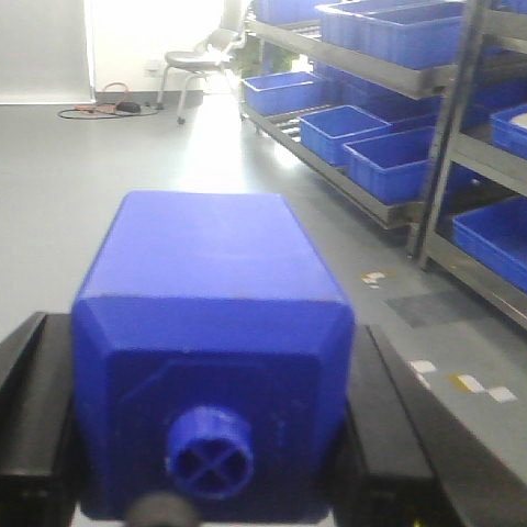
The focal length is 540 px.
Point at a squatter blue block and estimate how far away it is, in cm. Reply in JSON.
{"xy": [214, 321], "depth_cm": 8.1}
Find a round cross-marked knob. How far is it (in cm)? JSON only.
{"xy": [209, 460], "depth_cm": 8.0}
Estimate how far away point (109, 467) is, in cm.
8.5
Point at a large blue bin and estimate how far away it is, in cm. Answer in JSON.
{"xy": [352, 120], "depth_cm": 271.2}
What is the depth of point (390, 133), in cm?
243.9
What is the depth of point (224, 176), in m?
2.98
